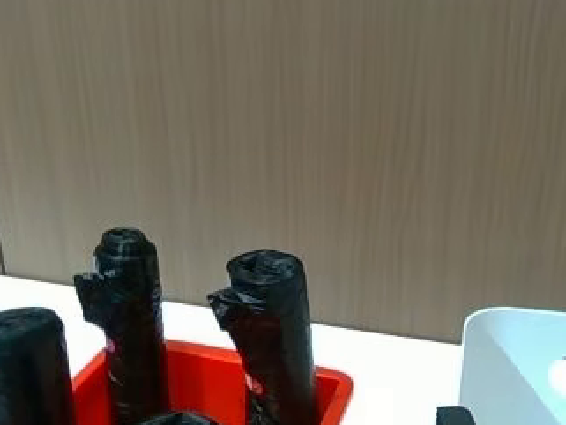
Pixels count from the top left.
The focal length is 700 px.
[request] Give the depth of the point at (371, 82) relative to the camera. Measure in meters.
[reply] 0.567 meters
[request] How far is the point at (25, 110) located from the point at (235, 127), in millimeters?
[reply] 218 millimeters
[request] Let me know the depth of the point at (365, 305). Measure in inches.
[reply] 25.3 inches
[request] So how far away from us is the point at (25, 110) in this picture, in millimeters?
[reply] 674 millimeters
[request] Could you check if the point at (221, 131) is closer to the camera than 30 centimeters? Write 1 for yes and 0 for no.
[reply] 0
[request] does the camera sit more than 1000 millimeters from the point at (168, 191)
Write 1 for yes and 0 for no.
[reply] 0
